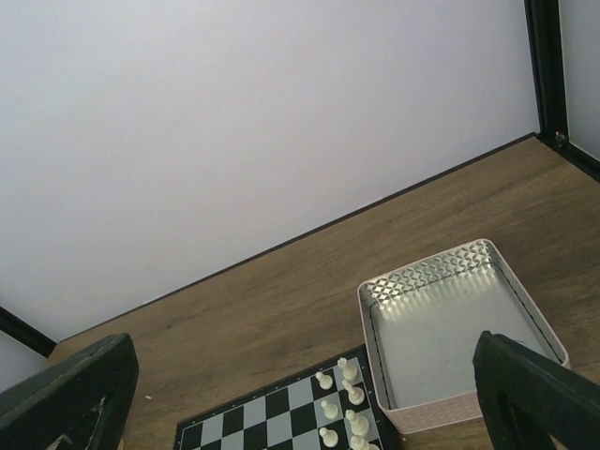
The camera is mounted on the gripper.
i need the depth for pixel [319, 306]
55.0 centimeters

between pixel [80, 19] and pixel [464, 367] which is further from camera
pixel [80, 19]

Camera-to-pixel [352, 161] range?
65.5 centimeters

